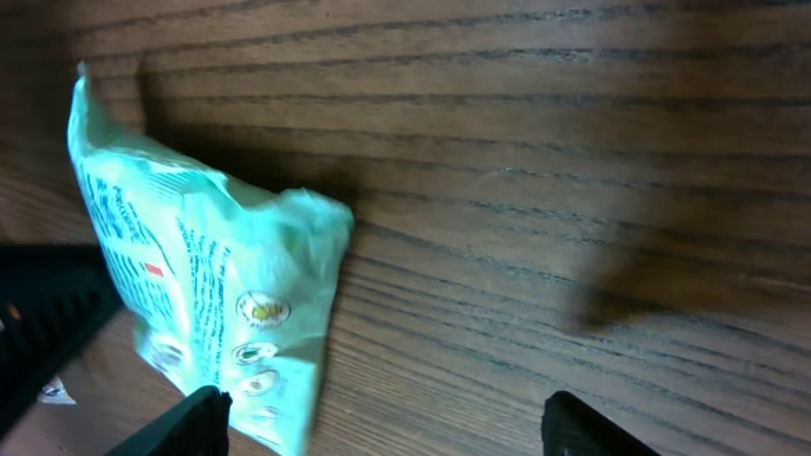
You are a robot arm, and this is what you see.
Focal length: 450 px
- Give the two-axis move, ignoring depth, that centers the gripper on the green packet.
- 0.041 metres left, 0.026 metres up
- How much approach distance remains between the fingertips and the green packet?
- approx. 0.024 metres
